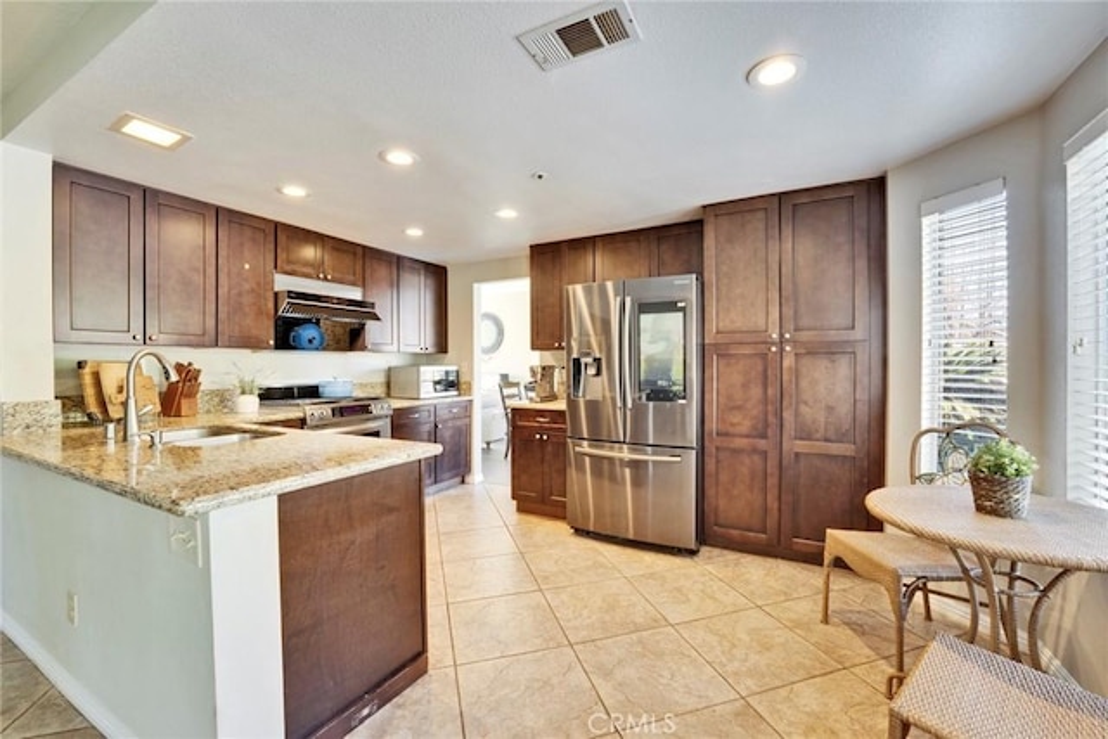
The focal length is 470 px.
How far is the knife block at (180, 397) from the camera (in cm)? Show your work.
Edge pixels: (161, 399), (199, 399)
Real size ≈ 24.0 cm
Size in pixels = 199 - 161 = 38 px
Distance = focal length * real size / size in pixels = 470 * 24.0 / 38 = 296.8 cm
